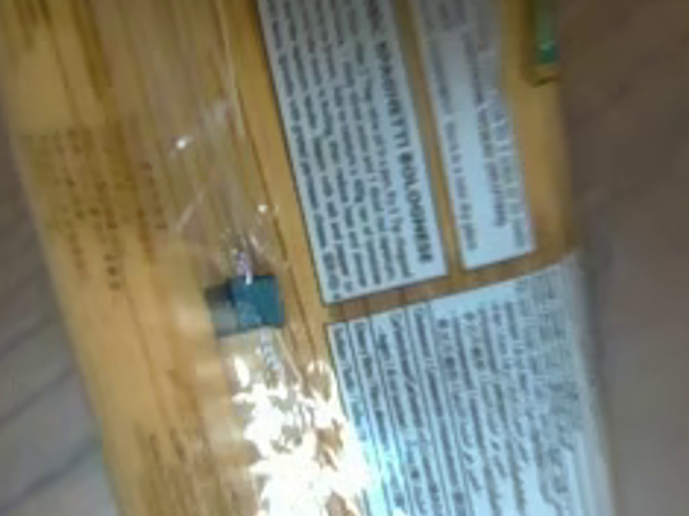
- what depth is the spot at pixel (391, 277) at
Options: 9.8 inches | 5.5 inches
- 5.5 inches
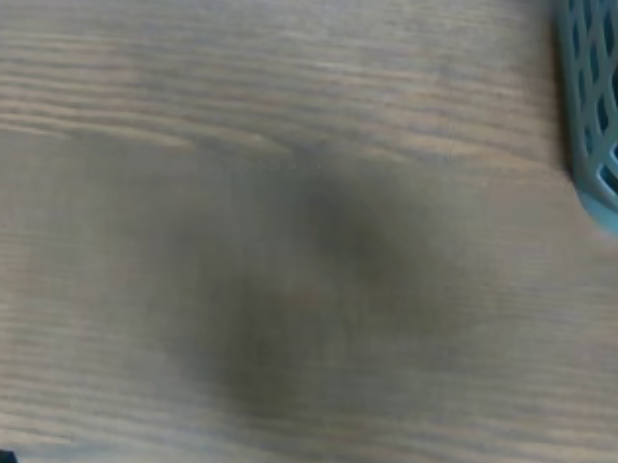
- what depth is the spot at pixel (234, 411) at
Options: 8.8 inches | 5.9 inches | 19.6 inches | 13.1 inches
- 13.1 inches
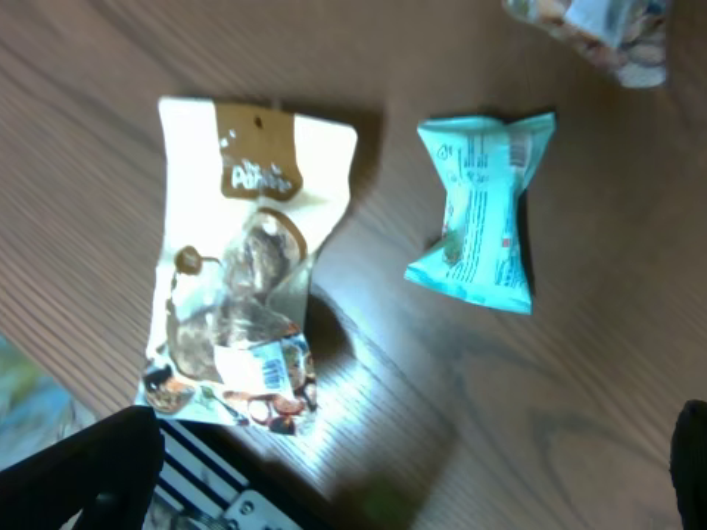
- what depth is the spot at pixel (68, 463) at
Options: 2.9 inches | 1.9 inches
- 2.9 inches
